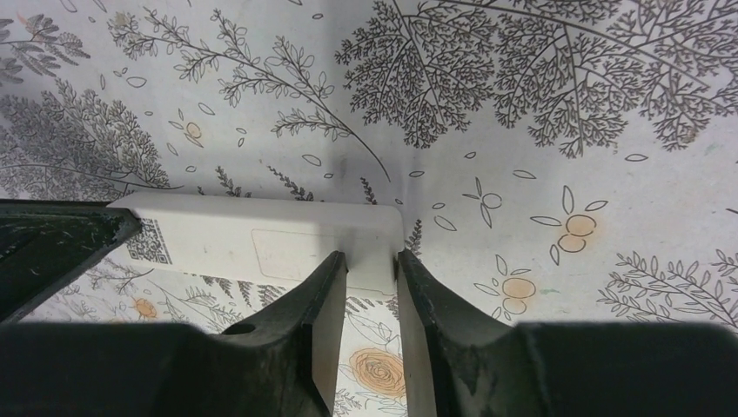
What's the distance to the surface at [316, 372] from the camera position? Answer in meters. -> 0.076 meters.
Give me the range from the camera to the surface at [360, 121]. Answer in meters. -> 0.140 meters.
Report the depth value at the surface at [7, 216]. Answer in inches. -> 5.7 inches.
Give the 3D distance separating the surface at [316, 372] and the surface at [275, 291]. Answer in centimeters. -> 13.6 centimeters.
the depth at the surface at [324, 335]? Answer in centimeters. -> 8.7 centimeters.
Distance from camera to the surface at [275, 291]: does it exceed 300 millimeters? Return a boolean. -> False
